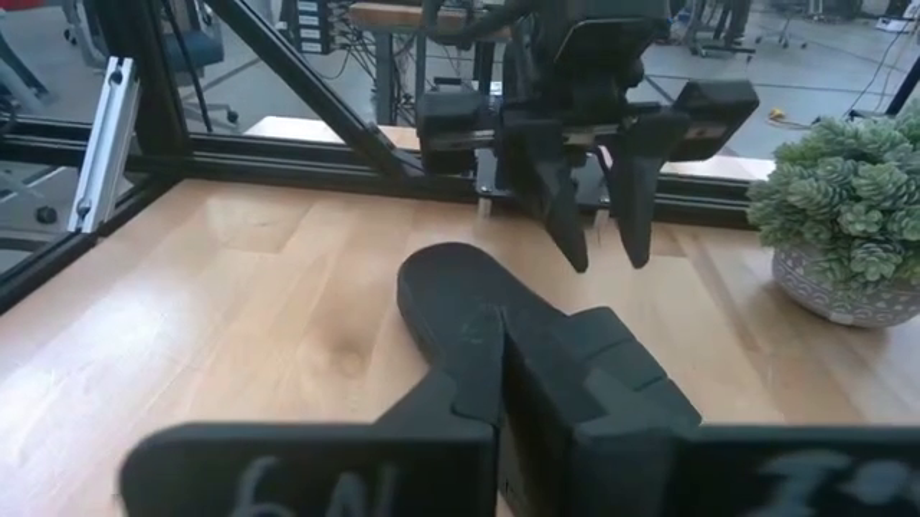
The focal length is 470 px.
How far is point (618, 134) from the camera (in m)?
0.26
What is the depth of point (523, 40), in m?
0.27
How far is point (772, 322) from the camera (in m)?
0.32
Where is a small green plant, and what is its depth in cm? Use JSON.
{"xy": [835, 203], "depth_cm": 27.0}
